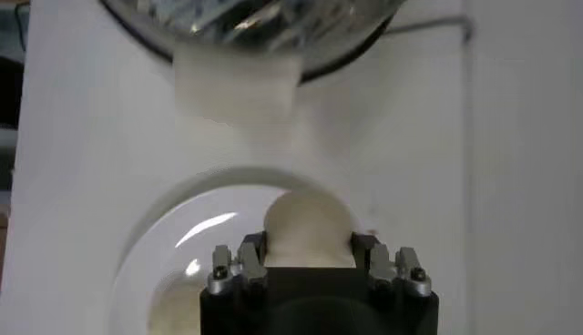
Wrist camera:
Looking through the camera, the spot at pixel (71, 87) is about 40.2 centimeters away.
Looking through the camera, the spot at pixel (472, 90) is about 45.4 centimeters away.
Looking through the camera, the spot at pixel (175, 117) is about 42.3 centimeters away.
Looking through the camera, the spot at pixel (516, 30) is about 40.9 centimeters away.
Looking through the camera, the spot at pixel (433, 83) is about 50.3 centimeters away.
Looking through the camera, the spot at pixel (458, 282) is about 44.6 centimeters away.
